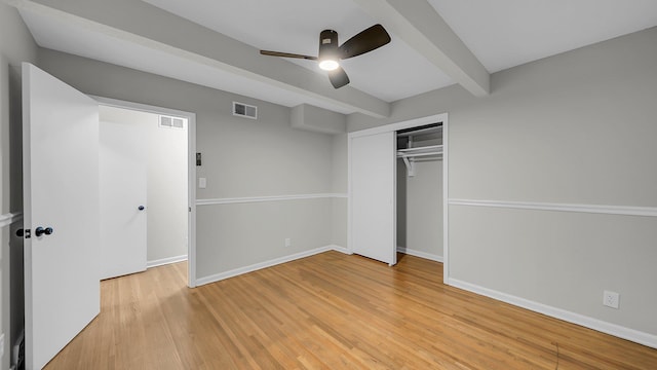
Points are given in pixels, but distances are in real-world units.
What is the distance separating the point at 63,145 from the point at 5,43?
2.27 feet

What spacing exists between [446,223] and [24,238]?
12.6 feet

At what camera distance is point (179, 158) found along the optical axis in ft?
12.6

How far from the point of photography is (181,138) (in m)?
3.86

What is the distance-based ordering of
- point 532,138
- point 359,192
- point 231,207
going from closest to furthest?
point 532,138 < point 231,207 < point 359,192

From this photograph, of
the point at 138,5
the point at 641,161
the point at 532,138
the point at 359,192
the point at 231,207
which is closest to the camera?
the point at 138,5

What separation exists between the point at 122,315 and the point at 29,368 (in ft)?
2.52

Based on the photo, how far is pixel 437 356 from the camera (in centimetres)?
182

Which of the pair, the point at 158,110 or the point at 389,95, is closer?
the point at 158,110

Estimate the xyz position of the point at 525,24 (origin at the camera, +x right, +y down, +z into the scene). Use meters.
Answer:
(1.51, -1.23, 1.89)

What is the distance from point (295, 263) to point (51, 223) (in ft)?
8.92

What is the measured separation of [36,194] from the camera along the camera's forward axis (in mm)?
1673

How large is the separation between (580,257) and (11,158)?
458 cm

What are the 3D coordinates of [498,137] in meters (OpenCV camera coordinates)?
(1.85, -0.52, 2.69)

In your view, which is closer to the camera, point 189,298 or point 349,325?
point 349,325

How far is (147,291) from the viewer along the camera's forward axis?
2857 millimetres

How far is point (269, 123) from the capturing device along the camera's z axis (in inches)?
147

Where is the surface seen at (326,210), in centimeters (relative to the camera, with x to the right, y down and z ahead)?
(-3, 47, 462)

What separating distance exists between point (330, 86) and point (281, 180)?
67.7 inches

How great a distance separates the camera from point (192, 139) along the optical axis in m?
2.99

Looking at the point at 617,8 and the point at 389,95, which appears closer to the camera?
the point at 617,8

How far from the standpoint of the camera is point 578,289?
223cm

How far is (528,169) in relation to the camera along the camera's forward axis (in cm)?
250
